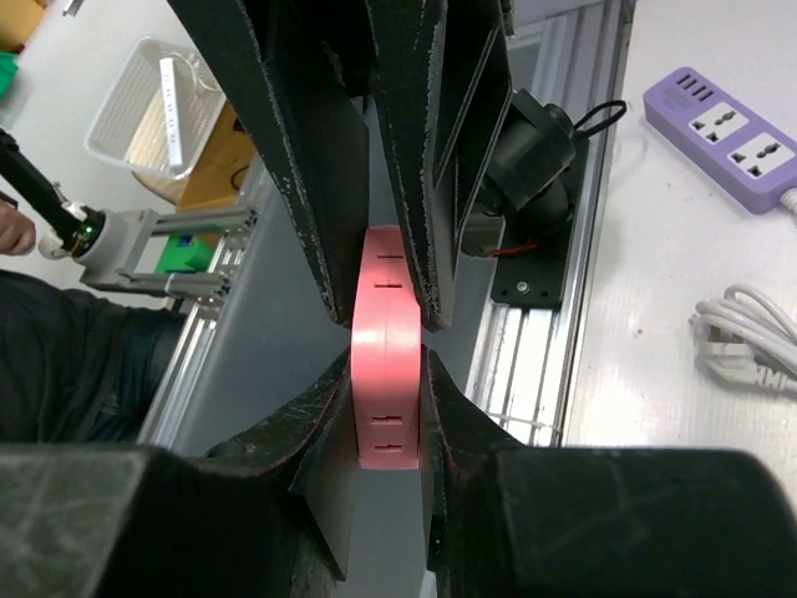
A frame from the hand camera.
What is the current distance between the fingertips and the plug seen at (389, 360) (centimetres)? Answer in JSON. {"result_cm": 3.3}
